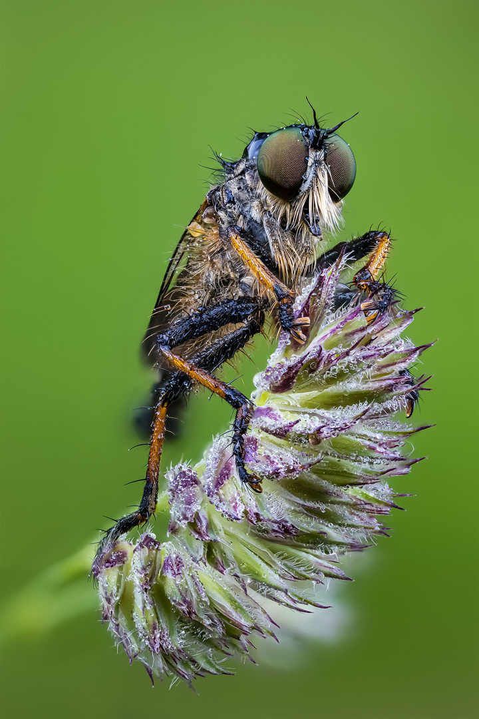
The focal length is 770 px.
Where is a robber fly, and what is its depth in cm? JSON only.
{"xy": [251, 275], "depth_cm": 2.1}
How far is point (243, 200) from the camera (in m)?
0.021
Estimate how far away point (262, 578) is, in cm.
1.6
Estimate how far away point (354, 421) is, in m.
0.015
